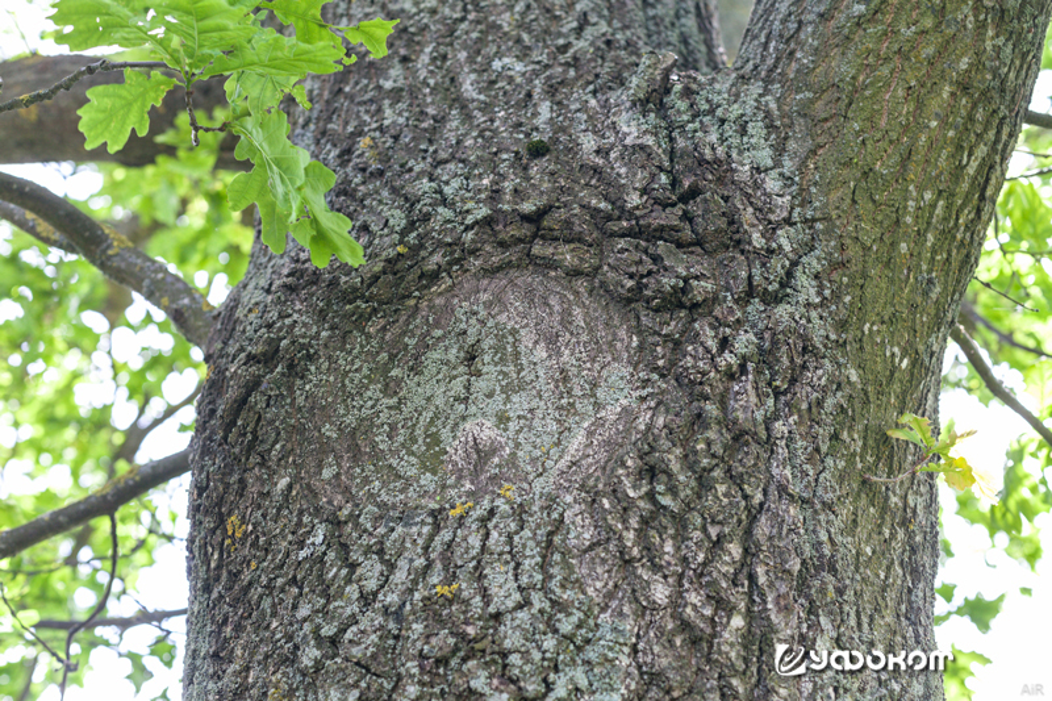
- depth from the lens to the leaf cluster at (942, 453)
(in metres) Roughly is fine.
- 0.48 m
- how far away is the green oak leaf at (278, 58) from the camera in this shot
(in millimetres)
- 440 mm
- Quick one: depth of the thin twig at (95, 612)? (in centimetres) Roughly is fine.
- 82 cm
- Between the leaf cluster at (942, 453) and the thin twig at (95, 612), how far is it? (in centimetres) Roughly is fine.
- 79 cm
